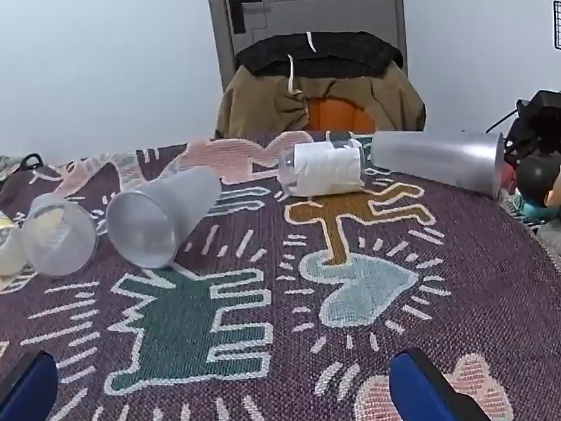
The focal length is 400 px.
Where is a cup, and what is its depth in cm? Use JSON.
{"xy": [152, 217], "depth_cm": 38.4}
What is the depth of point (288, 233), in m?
0.430
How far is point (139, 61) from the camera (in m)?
1.701
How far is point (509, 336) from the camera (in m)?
0.240
